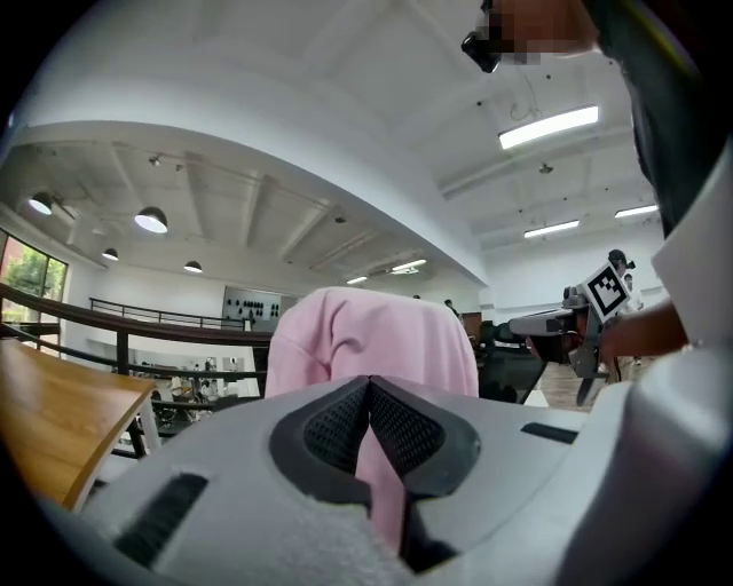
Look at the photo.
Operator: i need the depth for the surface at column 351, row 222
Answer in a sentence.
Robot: I'd say 14.7 feet.
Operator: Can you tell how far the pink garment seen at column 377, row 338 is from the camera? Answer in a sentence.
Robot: Its depth is about 0.6 feet.
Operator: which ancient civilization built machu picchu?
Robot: the inca
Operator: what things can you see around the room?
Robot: pink fabric, gripper jaws, railing, wooden surface, ceiling lights, window, black and white square marker, people
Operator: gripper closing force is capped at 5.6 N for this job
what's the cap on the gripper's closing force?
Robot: the closing force is capped at 5.6 N.
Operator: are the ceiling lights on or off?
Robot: the ceiling lights are on.
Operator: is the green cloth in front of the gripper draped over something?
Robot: the cloth in front of the gripper is pink, not green.
